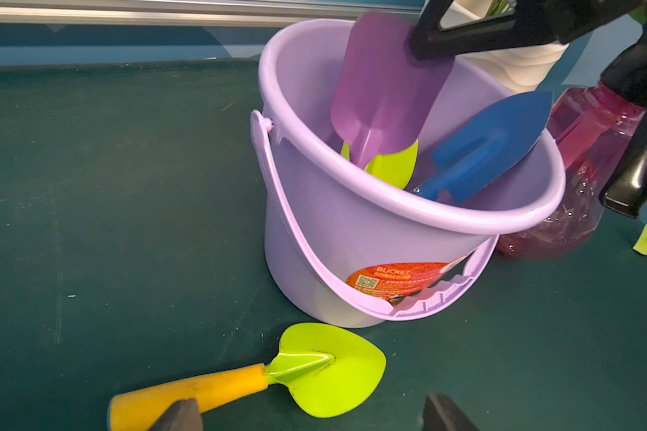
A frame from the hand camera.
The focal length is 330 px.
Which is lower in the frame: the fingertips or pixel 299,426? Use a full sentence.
In the frame, pixel 299,426 appears lower than the fingertips.
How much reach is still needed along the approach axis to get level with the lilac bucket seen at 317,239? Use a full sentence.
The lilac bucket seen at 317,239 lies ahead of the gripper tips, along the gripper axis, by 112 millimetres.
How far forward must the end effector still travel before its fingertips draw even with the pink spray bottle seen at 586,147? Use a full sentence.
In the pointing direction, the distance still to close between the jaws and the pink spray bottle seen at 586,147 is 237 millimetres.
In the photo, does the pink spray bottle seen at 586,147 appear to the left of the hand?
no
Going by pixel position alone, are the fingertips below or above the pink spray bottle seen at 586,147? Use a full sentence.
The fingertips appear below the pink spray bottle seen at 586,147 in the picture.
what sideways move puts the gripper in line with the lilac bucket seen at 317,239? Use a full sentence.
Relative to the jaws, the side-to-side position of the lilac bucket seen at 317,239 is 3 millimetres right.
